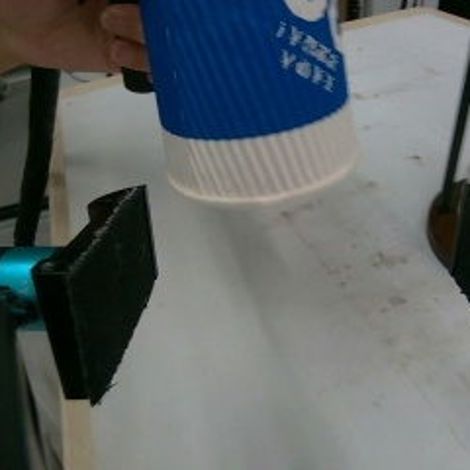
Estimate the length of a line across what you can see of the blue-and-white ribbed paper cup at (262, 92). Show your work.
True span ≈ 6.0 cm
Endpoints: (158, 108), (346, 80)
Span in pixels = √((346 - 158)² + (108 - 80)²) = 190 px
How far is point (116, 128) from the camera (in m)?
0.41
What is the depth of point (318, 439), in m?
0.18
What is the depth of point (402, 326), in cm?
21.7
